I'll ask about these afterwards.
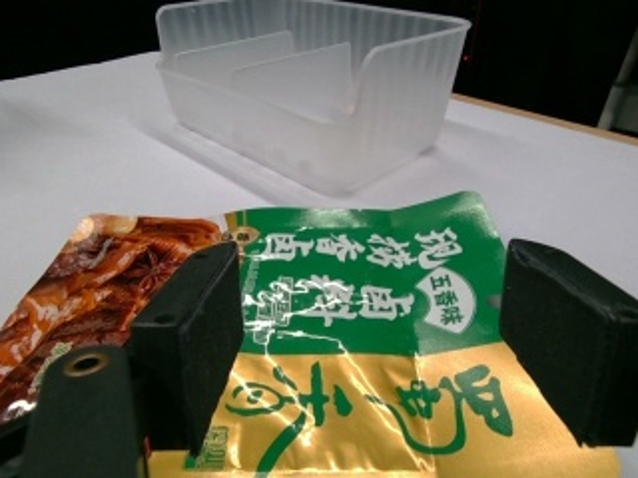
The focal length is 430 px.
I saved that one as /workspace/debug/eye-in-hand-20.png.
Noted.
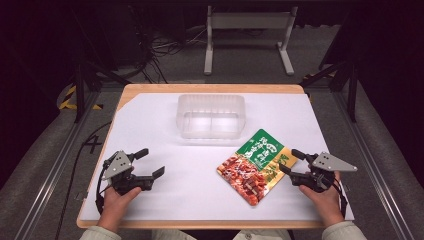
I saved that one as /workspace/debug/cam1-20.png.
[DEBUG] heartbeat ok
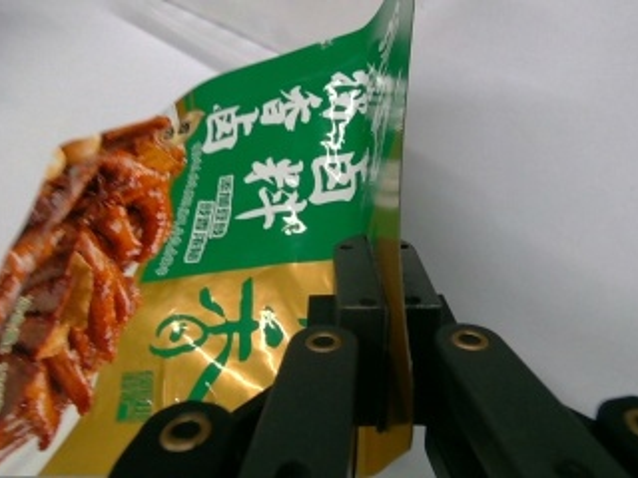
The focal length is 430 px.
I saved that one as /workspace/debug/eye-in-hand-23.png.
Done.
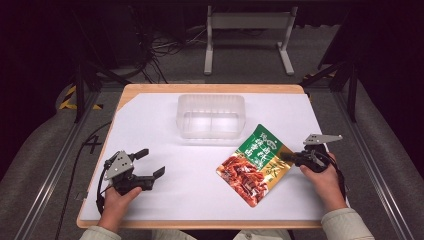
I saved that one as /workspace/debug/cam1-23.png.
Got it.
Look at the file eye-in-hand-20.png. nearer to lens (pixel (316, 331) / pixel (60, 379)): Pixel (60, 379)
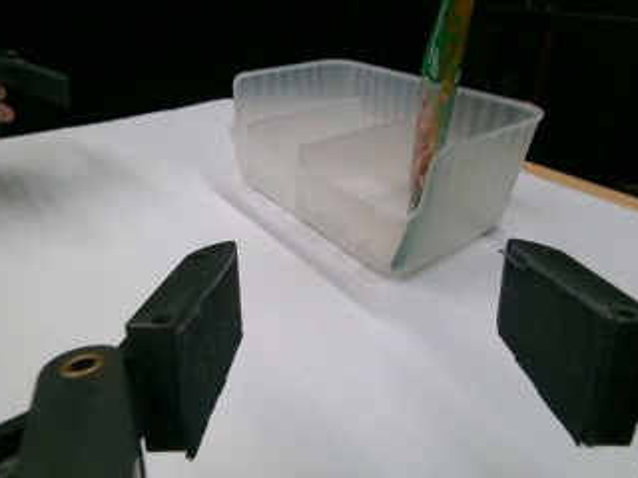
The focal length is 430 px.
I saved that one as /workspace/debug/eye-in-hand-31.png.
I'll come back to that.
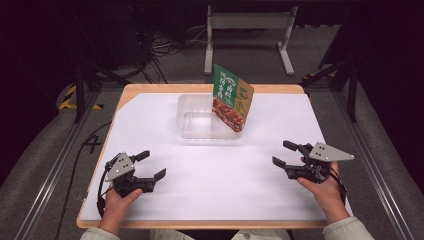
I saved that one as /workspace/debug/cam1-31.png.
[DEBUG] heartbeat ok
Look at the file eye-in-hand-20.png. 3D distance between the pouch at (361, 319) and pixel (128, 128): 30.9 cm
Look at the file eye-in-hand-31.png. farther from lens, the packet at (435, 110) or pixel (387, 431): The packet at (435, 110)
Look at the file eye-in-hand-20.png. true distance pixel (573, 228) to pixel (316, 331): 18.0 cm
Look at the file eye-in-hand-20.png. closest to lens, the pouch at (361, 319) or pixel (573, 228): The pouch at (361, 319)
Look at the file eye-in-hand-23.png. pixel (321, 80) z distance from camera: 16.6 cm
